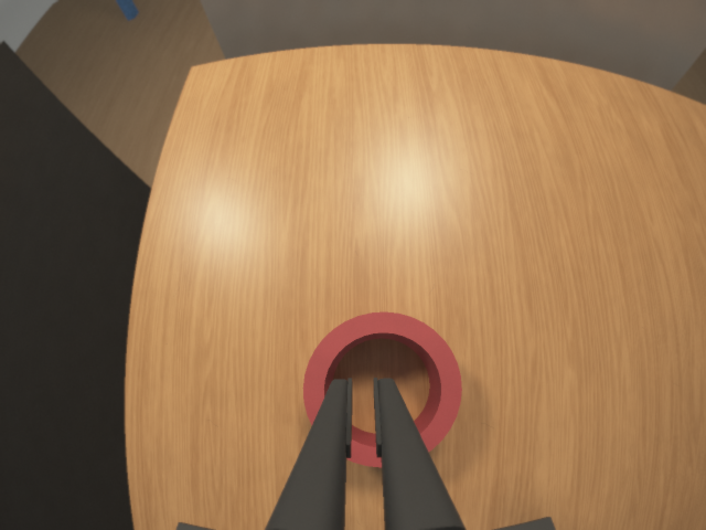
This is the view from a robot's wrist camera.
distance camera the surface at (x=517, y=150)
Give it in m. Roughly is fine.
It's about 0.31 meters away.
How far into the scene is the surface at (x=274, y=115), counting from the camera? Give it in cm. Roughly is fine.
It's about 34 centimeters away.
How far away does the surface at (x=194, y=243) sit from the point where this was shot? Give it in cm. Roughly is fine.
Depth: 30 centimeters.
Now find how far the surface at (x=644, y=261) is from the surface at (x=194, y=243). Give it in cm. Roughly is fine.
I'd say 45 centimeters.
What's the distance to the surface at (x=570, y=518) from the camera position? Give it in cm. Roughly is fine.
I'd say 21 centimeters.
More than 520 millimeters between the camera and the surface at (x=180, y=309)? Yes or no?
No.
